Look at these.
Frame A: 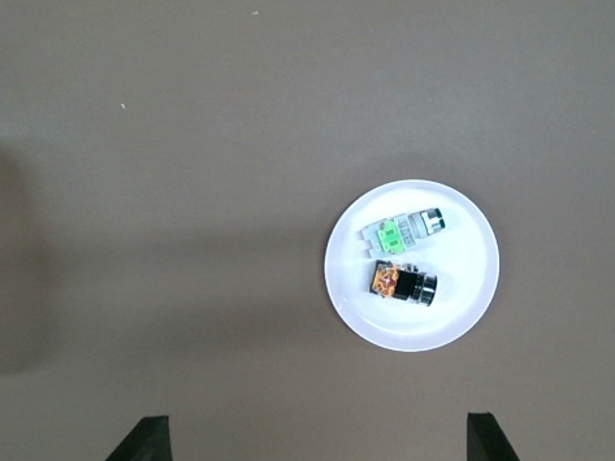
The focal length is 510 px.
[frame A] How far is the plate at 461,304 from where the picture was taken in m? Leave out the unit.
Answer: 0.533
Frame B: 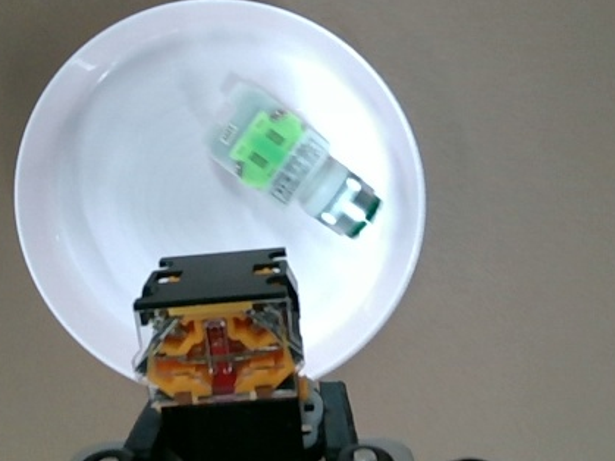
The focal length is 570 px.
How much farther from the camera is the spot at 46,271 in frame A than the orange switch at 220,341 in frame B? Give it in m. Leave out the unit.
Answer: 0.444
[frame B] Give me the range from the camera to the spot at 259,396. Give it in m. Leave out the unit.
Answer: 0.123
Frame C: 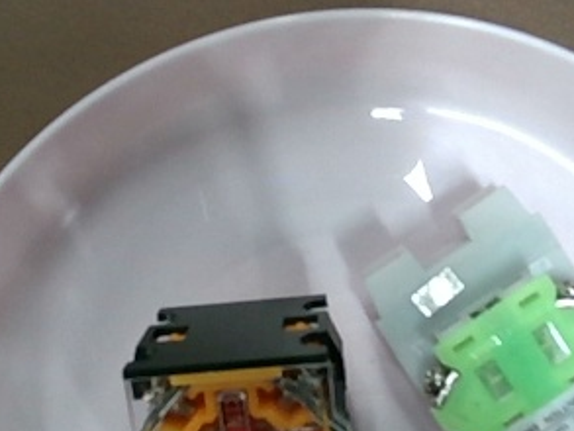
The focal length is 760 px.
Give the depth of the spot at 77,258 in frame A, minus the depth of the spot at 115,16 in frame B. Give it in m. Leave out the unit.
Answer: 0.315
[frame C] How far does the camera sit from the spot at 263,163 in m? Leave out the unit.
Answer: 0.150
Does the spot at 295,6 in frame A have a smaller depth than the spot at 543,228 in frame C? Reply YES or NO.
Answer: NO
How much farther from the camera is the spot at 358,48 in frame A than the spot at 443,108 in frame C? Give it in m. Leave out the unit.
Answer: 0.369
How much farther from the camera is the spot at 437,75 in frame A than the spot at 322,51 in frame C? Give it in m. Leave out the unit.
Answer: 0.371
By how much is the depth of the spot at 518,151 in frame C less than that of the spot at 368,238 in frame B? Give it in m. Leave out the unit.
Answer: 0.124
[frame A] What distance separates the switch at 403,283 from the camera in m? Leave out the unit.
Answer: 0.511
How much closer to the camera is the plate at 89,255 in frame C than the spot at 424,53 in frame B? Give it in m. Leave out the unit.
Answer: 0.107
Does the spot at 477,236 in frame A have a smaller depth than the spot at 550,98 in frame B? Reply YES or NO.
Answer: NO
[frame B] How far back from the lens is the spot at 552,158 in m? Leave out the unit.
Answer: 0.275
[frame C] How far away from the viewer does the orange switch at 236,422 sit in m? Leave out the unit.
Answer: 0.120
